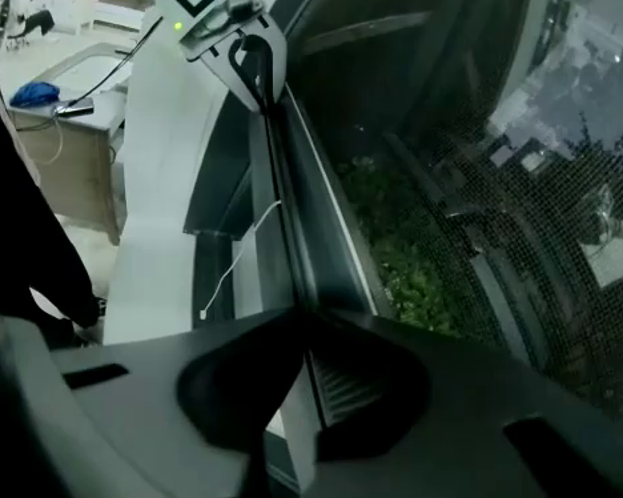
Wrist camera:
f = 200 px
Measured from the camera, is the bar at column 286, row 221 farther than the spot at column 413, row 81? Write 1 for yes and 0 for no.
0
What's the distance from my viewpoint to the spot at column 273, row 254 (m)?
0.158 metres
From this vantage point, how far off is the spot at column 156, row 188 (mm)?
555 millimetres
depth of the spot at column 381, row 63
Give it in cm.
30.0 centimetres
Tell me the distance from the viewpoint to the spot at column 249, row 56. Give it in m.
0.275 metres
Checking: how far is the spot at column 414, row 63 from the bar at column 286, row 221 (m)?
0.477 metres
